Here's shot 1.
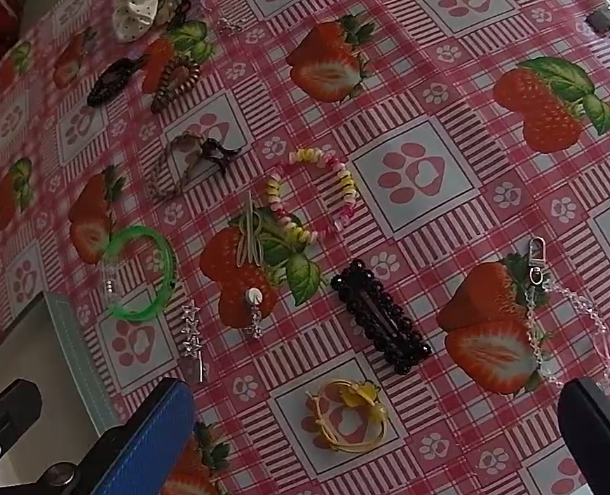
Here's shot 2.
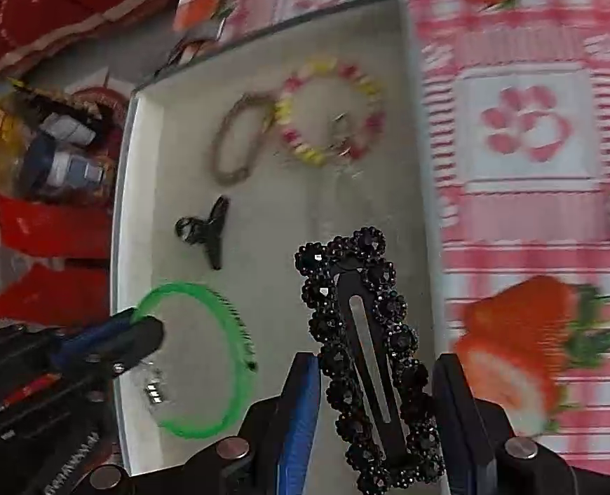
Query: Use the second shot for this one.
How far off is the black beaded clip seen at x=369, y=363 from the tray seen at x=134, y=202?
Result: The distance is about 234 mm.
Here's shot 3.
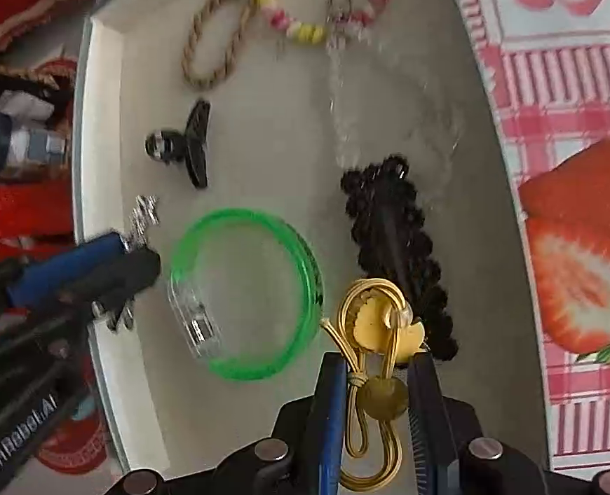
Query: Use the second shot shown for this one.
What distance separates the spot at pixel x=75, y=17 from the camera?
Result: 1172 mm from the camera.
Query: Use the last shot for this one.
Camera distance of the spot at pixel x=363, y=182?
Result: Approximately 159 mm.
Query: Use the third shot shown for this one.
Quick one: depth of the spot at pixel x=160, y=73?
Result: Roughly 227 mm from the viewpoint.
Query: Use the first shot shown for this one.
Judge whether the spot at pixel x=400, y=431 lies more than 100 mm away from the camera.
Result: Yes.
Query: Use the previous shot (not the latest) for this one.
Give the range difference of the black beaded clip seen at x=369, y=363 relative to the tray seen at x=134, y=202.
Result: I'd say -176 mm.
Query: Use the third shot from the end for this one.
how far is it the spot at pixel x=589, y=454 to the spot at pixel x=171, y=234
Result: I'd say 322 mm.
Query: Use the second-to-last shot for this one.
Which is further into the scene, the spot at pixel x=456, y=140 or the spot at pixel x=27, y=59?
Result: the spot at pixel x=27, y=59
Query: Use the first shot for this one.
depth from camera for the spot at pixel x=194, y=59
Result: About 364 mm.
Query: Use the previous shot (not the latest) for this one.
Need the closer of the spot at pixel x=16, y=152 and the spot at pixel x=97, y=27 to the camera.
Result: That's the spot at pixel x=16, y=152.
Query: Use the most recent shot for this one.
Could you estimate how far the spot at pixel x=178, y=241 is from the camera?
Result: Looks like 216 mm.
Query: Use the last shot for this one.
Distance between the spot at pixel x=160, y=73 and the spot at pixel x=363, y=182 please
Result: Around 148 mm.
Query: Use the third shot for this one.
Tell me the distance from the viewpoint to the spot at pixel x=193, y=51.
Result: Approximately 214 mm.
